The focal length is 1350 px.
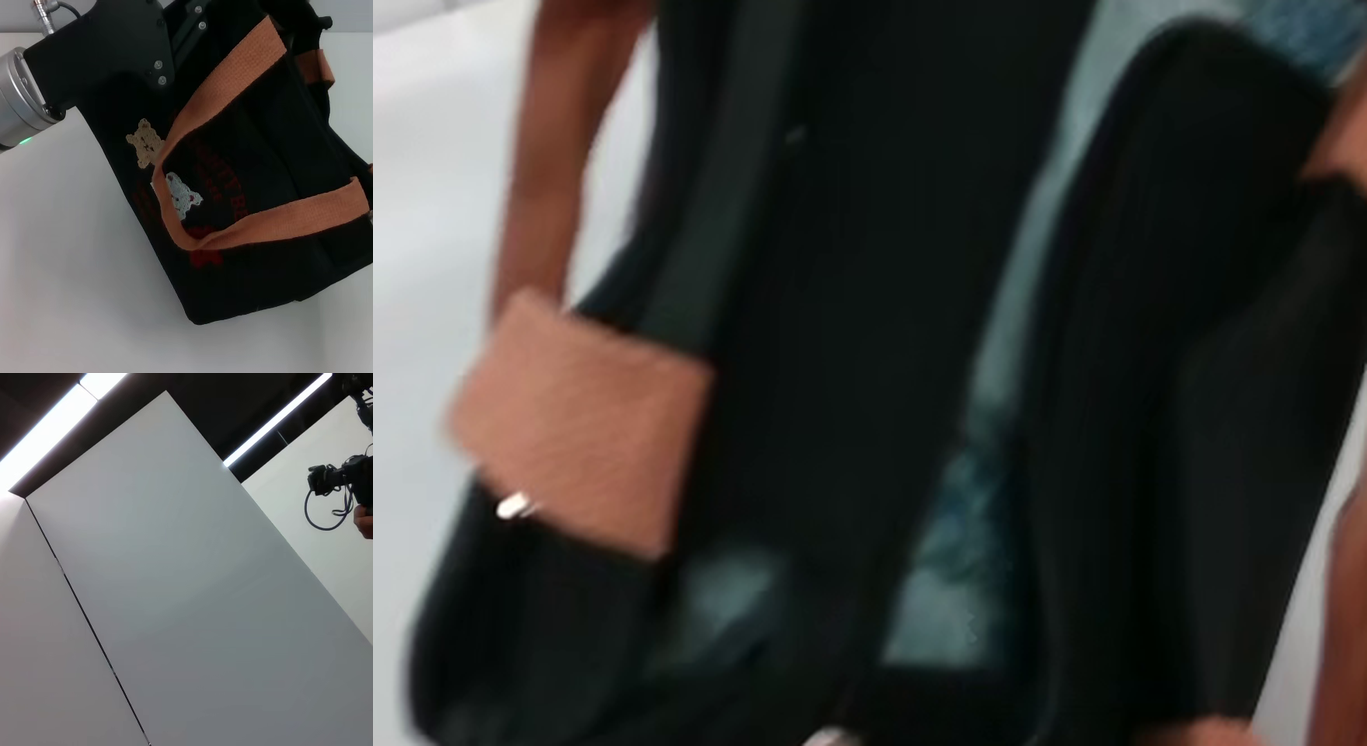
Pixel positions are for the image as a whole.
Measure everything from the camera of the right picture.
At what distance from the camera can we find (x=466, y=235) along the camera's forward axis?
66.6 cm

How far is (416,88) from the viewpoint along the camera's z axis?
793 mm

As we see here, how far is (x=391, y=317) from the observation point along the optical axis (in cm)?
61.8

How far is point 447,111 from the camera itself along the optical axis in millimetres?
767

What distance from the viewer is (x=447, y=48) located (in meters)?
0.83

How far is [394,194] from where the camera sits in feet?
2.31

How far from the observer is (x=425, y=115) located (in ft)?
2.51
